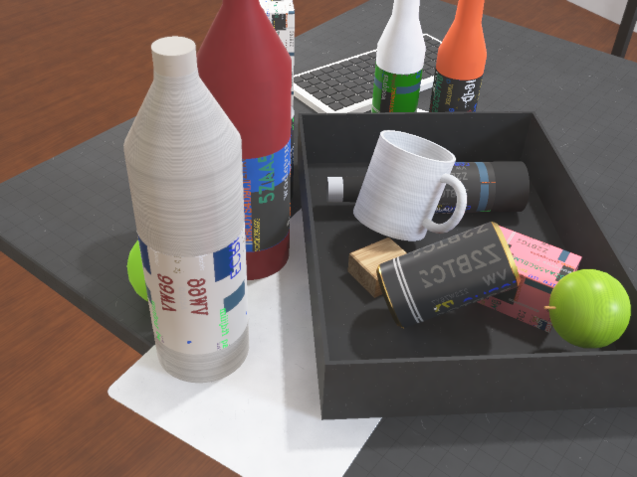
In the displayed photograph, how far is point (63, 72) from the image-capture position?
303.2 cm

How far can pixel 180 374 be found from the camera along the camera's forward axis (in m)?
0.664

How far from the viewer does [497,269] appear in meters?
0.654

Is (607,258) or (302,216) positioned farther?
(302,216)

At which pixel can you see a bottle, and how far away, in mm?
(189, 219), 544 mm

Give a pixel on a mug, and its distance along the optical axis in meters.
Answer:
[407,187], 0.741 meters

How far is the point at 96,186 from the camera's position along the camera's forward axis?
89.4 centimetres

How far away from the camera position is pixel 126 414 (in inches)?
68.48

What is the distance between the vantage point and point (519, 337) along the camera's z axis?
72.1 cm

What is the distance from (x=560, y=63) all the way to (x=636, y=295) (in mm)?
635

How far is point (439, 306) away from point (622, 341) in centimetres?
18.8

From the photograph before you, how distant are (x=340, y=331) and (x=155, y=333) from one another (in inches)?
7.11

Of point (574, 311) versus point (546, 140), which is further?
point (546, 140)

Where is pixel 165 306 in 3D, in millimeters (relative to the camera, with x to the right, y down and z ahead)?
(-128, 57, 610)

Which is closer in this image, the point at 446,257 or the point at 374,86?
the point at 446,257

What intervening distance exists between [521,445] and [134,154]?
40.5 cm

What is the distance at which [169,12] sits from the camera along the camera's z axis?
3.529 metres

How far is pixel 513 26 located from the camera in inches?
51.34

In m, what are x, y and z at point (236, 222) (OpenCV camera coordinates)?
(-0.065, -0.013, 0.577)
